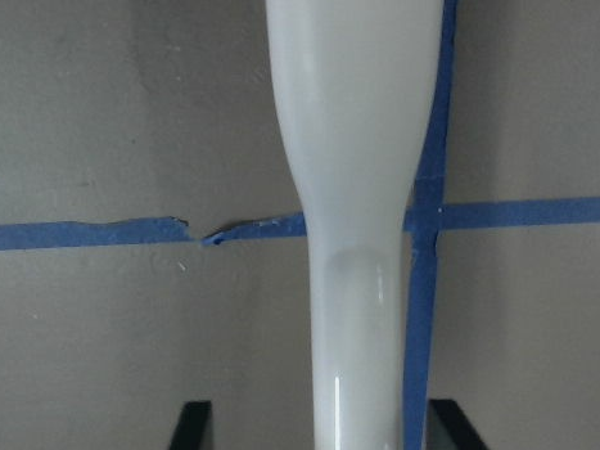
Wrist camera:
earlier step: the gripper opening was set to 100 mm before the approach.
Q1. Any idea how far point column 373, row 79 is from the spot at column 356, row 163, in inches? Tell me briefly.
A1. roughly 0.8 inches

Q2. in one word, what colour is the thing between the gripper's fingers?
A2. white

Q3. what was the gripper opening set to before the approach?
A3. it was set to 100 mm.

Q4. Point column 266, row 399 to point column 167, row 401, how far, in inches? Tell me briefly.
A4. Looks like 1.6 inches.

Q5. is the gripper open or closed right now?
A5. the gripper is open, with a wide gap between its two fingers.

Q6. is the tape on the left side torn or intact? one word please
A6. torn

